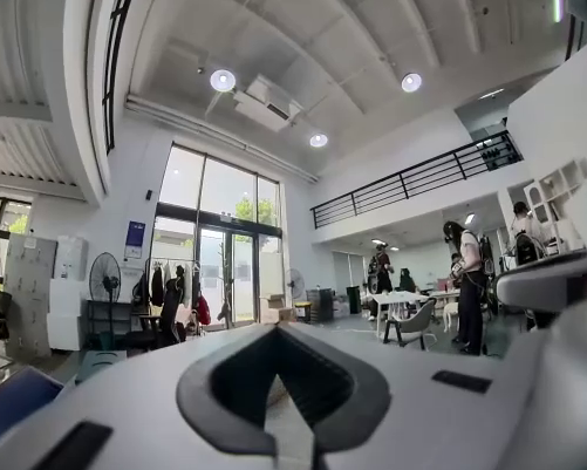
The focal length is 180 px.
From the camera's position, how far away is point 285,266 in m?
5.303

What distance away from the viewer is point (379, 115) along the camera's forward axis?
493.0 cm

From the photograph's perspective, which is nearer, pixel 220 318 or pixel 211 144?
pixel 220 318

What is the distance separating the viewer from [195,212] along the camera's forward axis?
3756 millimetres

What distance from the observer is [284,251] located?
5413 millimetres

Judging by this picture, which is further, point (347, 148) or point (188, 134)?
point (347, 148)

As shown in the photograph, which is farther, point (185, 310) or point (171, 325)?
point (185, 310)

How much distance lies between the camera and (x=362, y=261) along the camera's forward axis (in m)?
8.177

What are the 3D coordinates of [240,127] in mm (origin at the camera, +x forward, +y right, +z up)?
(4821, -1564, 3356)

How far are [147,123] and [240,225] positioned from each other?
3587 millimetres

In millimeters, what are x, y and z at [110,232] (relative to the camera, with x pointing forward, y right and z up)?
(2240, -3286, 60)

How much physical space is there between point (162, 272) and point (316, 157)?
636.0 centimetres

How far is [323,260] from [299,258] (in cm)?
131.5

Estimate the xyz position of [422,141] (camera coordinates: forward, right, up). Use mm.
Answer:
(4186, 3711, 2647)

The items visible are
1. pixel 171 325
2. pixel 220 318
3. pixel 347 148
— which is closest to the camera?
pixel 171 325

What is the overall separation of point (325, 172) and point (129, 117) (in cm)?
626.7

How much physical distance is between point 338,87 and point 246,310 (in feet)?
21.688

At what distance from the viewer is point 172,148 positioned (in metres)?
3.617

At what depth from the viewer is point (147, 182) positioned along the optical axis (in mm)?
2907

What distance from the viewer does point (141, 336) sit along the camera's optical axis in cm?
159.6

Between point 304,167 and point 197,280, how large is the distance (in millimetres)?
5487

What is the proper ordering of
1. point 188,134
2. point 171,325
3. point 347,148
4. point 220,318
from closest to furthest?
point 171,325
point 220,318
point 188,134
point 347,148

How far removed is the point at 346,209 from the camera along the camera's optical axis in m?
5.657
